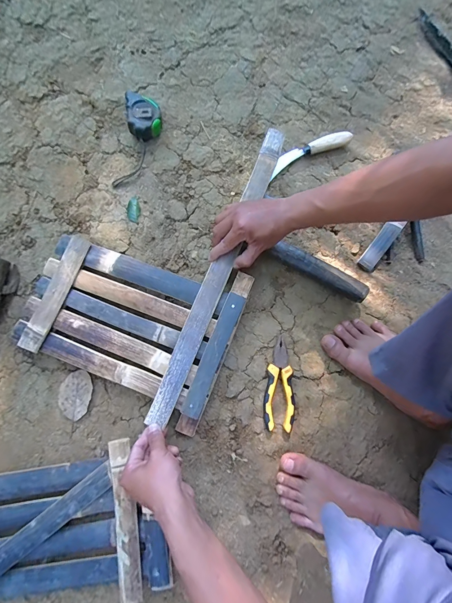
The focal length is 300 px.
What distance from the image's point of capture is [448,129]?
0.624 metres

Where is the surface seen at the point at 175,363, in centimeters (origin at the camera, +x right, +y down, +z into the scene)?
(-8.3, 10.1, 48.5)

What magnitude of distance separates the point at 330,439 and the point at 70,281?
52.2 centimetres

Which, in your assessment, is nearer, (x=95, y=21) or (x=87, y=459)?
(x=87, y=459)

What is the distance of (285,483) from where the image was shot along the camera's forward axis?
490 mm

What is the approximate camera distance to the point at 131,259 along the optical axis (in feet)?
1.740

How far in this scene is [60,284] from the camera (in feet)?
1.694

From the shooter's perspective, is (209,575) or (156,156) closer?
(209,575)

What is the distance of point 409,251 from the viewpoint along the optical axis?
587 millimetres

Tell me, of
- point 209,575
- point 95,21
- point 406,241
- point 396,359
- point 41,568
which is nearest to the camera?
point 209,575

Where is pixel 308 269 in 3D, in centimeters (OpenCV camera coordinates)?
(14.7, -5.7, 53.1)

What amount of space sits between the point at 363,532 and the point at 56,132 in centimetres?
84.2

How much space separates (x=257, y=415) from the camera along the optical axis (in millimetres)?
506

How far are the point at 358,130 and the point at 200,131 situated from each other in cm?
33.0

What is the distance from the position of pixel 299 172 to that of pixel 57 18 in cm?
63.0

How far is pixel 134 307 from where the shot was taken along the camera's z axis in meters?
0.515

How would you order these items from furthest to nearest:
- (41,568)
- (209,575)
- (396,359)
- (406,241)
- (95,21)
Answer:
1. (95,21)
2. (406,241)
3. (41,568)
4. (396,359)
5. (209,575)

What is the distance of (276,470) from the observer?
498 mm

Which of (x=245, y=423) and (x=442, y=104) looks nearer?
(x=245, y=423)

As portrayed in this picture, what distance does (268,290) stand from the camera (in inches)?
21.75

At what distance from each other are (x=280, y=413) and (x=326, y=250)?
1.022ft

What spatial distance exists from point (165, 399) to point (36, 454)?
25.3cm

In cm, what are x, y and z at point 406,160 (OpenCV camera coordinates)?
(20.0, -15.6, 33.1)
